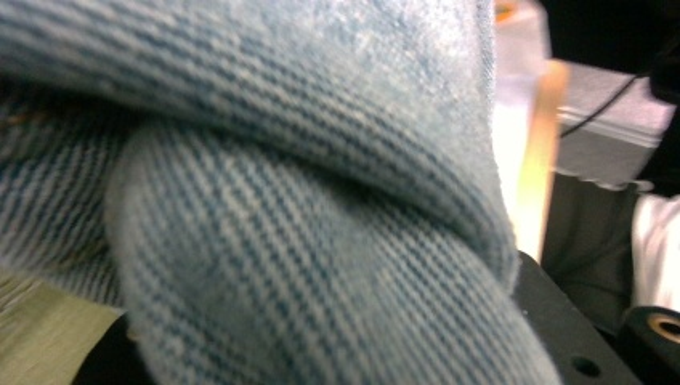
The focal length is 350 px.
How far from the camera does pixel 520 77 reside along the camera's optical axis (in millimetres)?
516

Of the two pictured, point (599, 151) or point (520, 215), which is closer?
point (520, 215)

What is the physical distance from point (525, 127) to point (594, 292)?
0.217 m

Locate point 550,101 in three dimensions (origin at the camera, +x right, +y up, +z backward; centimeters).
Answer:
(31.2, 13.5, -51.2)

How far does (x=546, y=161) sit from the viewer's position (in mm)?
452

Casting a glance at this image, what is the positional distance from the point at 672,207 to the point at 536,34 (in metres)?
0.318

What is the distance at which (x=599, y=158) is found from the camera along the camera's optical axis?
122.7 centimetres

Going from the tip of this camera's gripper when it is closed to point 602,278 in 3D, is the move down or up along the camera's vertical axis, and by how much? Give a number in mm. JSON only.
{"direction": "down", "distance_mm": 92}

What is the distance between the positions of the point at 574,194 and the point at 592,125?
1027 mm

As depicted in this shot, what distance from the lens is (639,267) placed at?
39.3 cm

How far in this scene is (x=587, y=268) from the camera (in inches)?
16.44

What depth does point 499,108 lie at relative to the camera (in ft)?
1.586

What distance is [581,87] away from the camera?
1.361 m

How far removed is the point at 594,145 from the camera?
4.120 ft

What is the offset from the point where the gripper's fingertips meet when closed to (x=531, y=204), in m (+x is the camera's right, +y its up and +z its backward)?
(0.220, -0.007, -0.302)

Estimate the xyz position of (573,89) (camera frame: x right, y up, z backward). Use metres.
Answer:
(0.915, 0.408, -1.356)

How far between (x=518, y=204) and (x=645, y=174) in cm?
24.8

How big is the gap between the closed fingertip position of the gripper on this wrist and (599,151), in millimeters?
1465

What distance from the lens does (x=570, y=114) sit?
128.5cm

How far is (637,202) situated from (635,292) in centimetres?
15.0

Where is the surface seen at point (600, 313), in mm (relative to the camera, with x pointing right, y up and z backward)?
(284, -132, -376)

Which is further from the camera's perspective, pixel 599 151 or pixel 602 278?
pixel 599 151

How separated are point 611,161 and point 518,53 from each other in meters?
0.964
